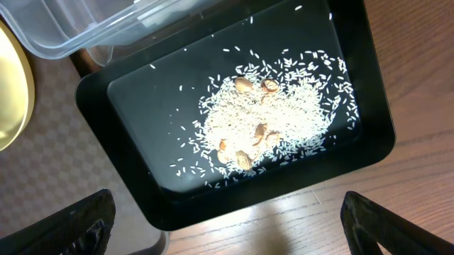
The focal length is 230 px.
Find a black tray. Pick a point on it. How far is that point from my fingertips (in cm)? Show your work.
Where the fingertips would meet: pixel (224, 210), depth ≈ 9.5 cm
Black tray: pixel (142, 134), depth ≈ 26.8 cm
Ahead = object depth − fingertip depth = 26.8 − 9.5 = 17.3 cm
Right of the fingertips ≈ -9.6 cm
Down from the fingertips ≈ -2.5 cm
Total distance = √(ahead² + right² + down²) = √(17.3² + (-9.6)² + (-2.5)²) = 19.9 cm
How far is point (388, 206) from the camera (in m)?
0.285
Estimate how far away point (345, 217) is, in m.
0.093
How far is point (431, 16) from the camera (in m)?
0.221
